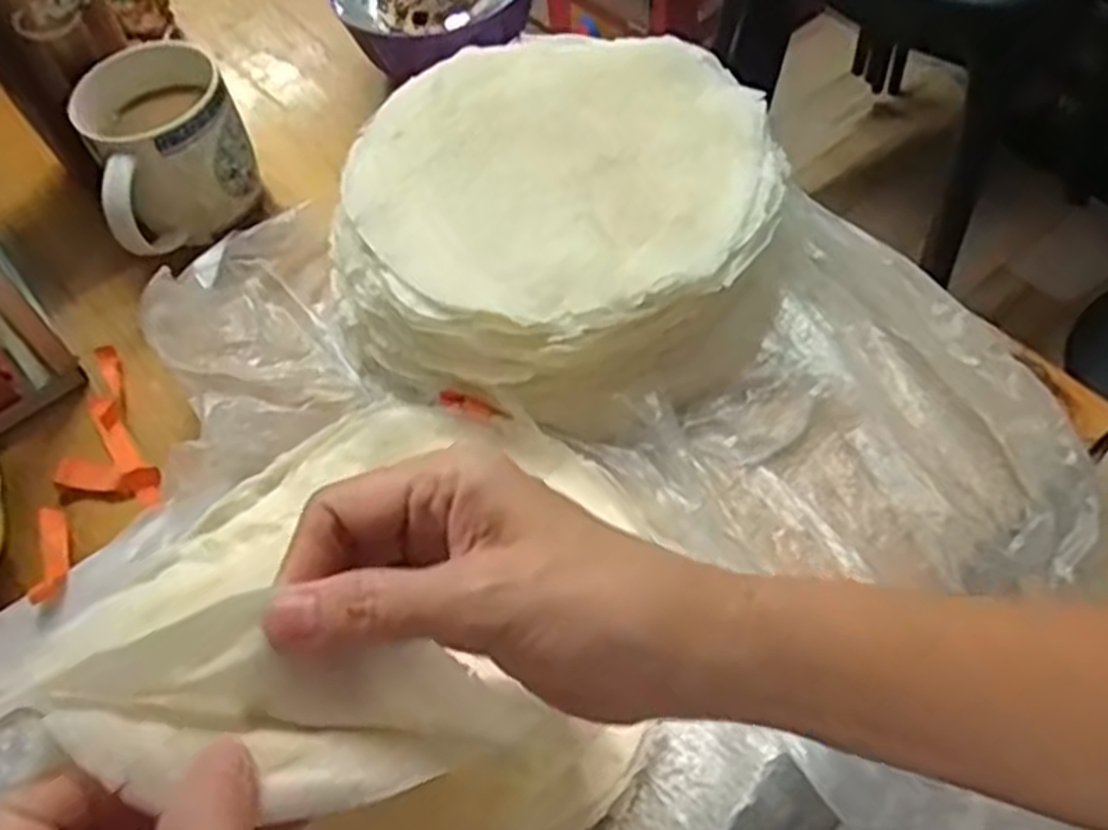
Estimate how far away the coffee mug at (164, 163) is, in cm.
57.1
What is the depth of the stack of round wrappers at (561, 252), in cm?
51.7
